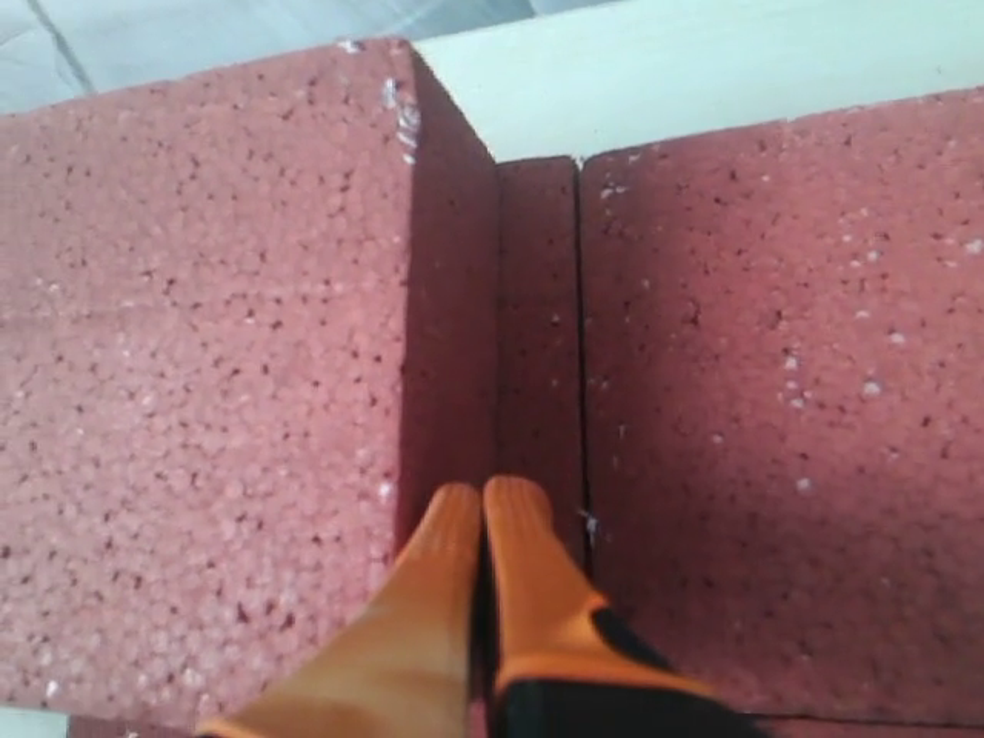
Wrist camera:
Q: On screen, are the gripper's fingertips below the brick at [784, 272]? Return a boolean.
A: true
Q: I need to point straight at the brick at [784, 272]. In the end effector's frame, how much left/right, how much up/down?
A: 0.060 metres right and 0.030 metres up
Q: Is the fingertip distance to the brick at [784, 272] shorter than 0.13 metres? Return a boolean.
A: true
